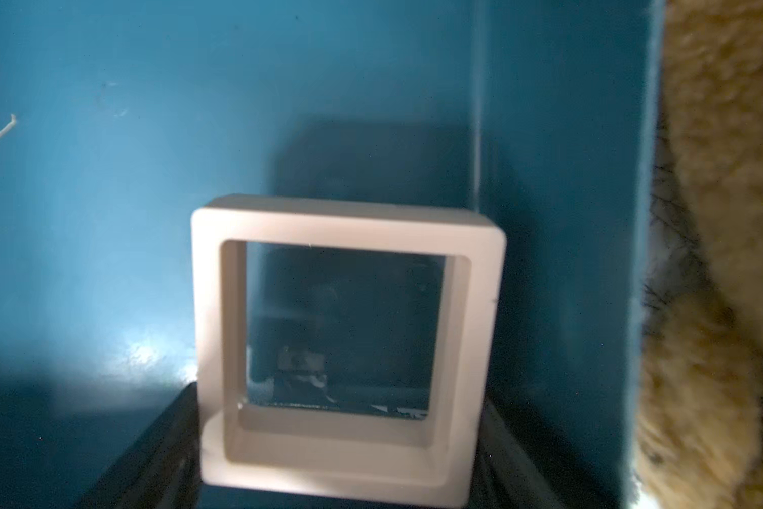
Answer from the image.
lateral delta fingertips to the brown plush toy at (733, 381)
Give it in mm. Reply in plain English.
Answer: Roughly 108 mm to the right for the brown plush toy at (733, 381).
Tell me the distance from the camera to the brown plush toy at (733, 381). Give it in mm. Answer in a sentence.
Answer: The camera is 92 mm from the brown plush toy at (733, 381).
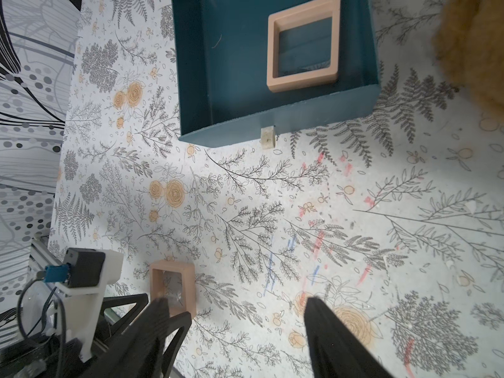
lateral delta fingertips to the brown plush toy at (477, 62)
Give it in mm. Reply in plain English.
Answer: Roughly 154 mm to the right for the brown plush toy at (477, 62).
Tell me the distance from the camera to the brown plush toy at (477, 62). Give it in mm. Answer in a sentence.
Answer: The camera is 135 mm from the brown plush toy at (477, 62).
